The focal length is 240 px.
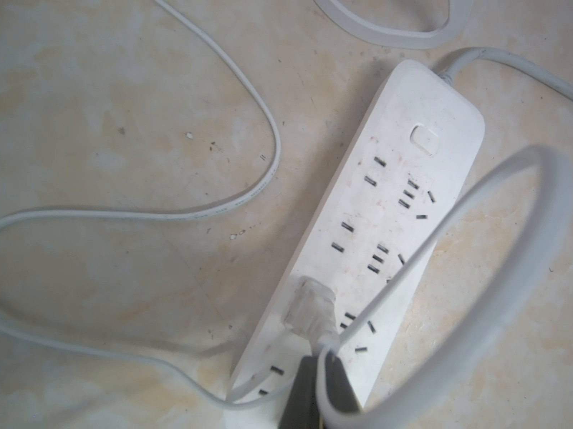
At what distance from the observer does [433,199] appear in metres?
0.14

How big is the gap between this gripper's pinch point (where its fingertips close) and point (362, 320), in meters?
0.05

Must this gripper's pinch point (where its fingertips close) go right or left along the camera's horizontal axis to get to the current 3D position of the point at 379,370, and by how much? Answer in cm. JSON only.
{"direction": "right", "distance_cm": 4.4}

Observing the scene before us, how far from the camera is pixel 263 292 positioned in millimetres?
149

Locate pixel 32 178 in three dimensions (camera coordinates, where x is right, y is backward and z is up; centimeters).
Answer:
(-13.1, -14.0, 1.7)

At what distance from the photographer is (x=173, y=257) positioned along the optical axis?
14.5 centimetres

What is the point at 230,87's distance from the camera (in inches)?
5.96

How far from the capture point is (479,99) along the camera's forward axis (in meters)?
0.17

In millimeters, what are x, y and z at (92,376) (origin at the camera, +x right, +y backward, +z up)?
(-105, -139, -83)

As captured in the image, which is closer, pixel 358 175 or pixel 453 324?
pixel 358 175

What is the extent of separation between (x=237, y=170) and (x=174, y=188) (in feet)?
0.12

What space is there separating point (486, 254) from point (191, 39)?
0.24m

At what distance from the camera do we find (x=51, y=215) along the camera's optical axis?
0.460ft

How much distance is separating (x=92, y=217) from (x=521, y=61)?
1.008 ft

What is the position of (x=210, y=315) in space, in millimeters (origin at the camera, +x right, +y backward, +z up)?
(-44, -146, -57)

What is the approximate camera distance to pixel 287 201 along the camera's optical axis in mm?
152

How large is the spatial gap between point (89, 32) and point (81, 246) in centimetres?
11.0

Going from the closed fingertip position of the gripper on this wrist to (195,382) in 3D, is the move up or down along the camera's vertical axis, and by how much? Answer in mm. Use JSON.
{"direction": "down", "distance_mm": 39}

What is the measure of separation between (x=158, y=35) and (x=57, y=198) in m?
0.10

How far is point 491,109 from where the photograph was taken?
0.556 feet

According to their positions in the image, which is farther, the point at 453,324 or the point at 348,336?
the point at 453,324

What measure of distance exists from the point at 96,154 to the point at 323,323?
0.15 metres

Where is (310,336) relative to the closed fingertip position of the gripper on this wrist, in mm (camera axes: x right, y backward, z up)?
(2, -14, 1)

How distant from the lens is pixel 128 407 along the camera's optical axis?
0.14 metres
